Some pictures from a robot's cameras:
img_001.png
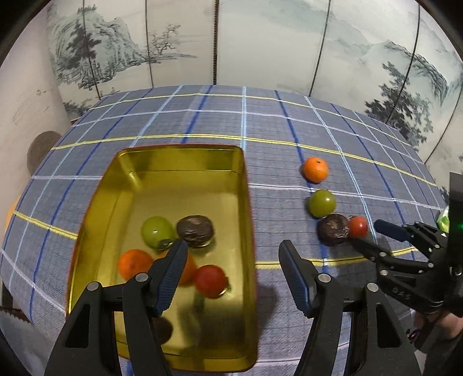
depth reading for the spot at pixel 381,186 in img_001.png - 263 mm
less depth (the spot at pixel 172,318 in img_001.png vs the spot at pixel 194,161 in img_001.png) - The spot at pixel 172,318 in img_001.png
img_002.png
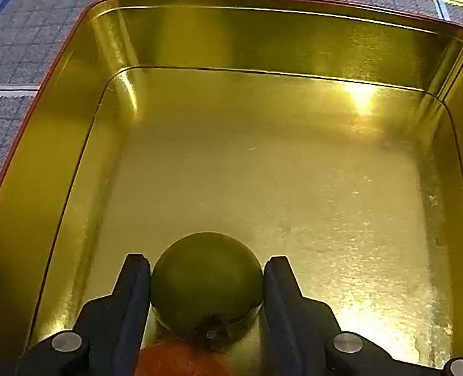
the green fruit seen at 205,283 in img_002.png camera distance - 111 mm
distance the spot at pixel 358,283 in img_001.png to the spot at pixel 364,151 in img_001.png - 323 mm
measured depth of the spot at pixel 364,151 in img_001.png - 333 mm
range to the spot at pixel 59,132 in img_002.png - 142 mm
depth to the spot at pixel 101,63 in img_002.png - 168 mm
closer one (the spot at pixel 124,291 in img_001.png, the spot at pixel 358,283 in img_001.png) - The spot at pixel 124,291 in img_001.png
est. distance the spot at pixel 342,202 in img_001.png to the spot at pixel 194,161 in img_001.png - 225 mm
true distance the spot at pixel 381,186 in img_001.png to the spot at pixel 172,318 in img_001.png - 405 mm
